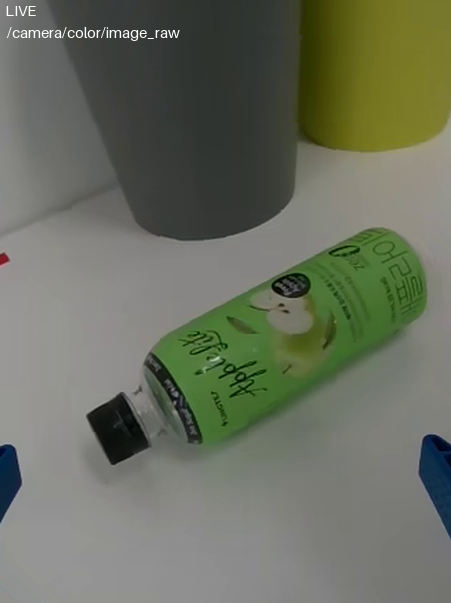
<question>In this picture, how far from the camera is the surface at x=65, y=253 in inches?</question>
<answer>18.8</answer>
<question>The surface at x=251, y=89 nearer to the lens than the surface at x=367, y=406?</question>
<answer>no</answer>
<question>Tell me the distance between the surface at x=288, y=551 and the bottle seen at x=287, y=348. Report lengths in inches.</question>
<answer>3.8</answer>
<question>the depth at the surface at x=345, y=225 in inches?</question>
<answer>17.5</answer>
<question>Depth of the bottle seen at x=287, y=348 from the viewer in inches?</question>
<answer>11.0</answer>
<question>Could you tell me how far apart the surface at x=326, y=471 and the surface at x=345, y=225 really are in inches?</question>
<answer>9.0</answer>
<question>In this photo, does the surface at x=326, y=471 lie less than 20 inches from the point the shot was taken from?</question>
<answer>yes</answer>
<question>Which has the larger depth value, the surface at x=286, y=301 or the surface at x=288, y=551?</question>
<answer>surface at x=286, y=301</answer>
